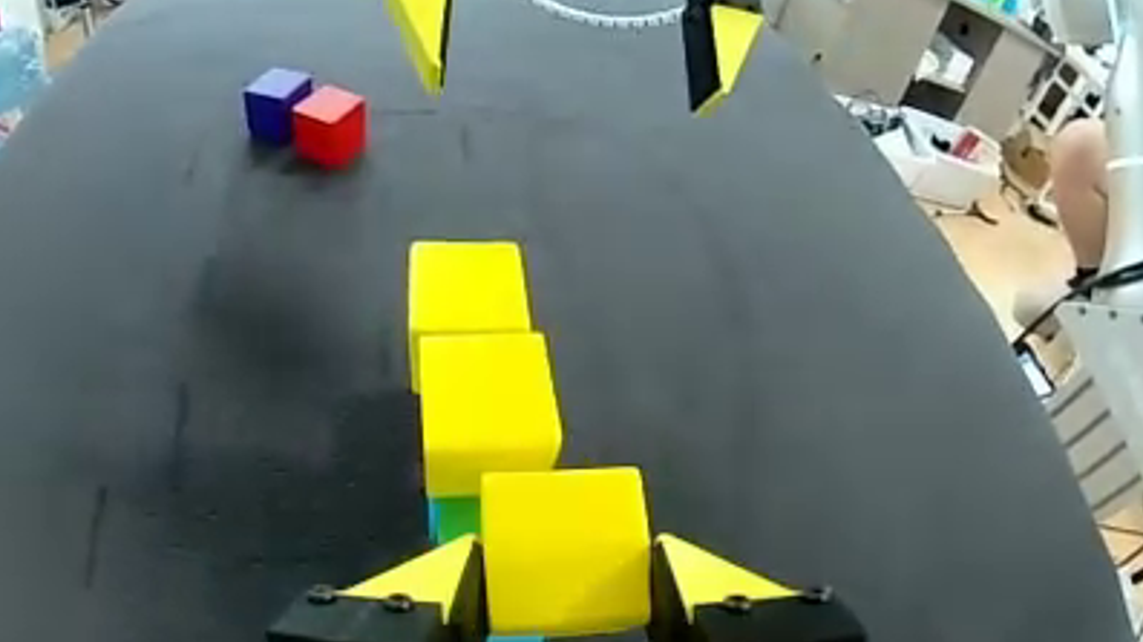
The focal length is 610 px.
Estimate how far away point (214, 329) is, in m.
0.231
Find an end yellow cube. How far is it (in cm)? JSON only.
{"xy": [464, 280], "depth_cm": 15.8}
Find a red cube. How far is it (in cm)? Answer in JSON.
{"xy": [329, 122], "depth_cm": 28.9}
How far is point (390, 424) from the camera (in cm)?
22.3
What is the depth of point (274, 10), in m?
0.432
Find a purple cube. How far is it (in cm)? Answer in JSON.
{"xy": [272, 99], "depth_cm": 29.6}
